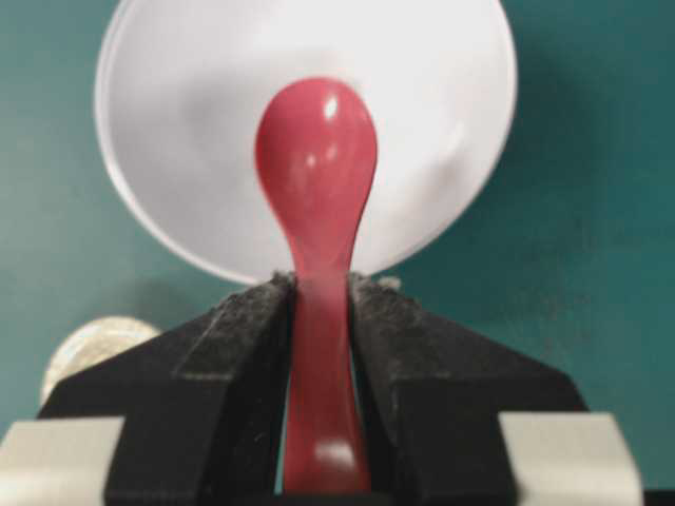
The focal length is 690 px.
1. What's the range from the camera to the point at (618,135)?
30.8 cm
2. Camera-to-point at (206,326) range?
10.9 cm
3. Estimate the real-world distance between the point at (565,102) and the point at (618,135).
2.8 cm
4. What distance is the point at (614,146) from the camera at?
30.8 cm
